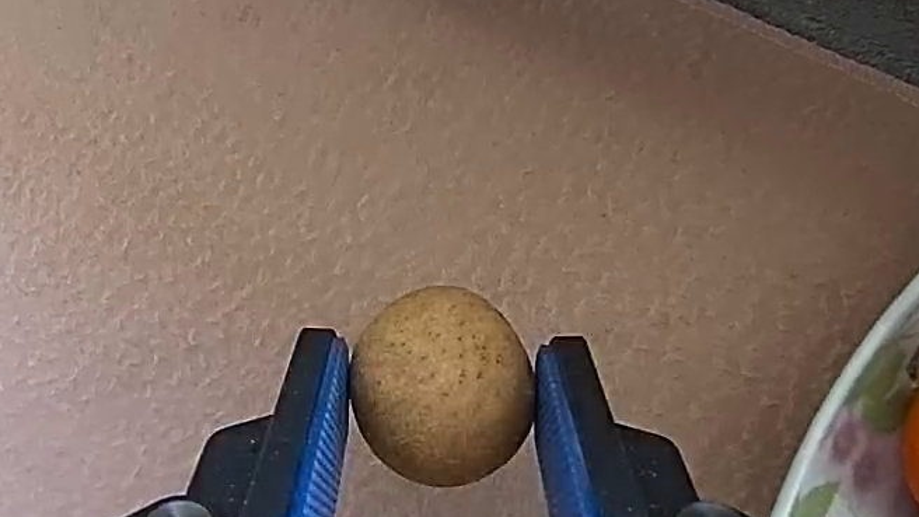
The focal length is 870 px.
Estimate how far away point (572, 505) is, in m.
0.09
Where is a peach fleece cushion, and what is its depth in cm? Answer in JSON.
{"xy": [7, 154], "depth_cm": 20.2}
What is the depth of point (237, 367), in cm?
17.2
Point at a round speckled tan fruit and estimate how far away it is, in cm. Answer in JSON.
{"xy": [441, 407], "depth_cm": 11.4}
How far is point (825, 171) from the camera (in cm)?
16.4
